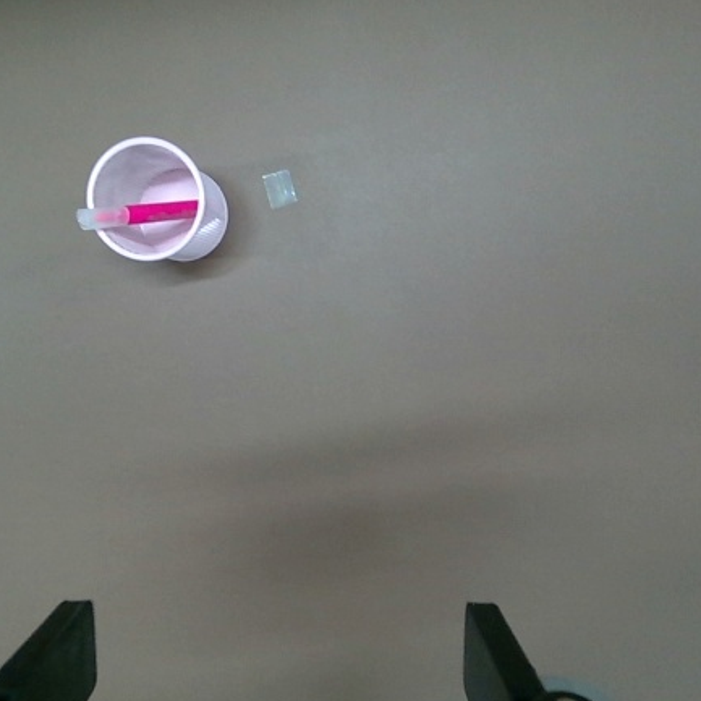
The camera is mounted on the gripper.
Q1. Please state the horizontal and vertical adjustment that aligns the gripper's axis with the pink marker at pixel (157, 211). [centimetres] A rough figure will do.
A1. 12 centimetres to the left; 16 centimetres up

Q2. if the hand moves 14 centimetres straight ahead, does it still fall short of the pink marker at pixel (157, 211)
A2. Yes

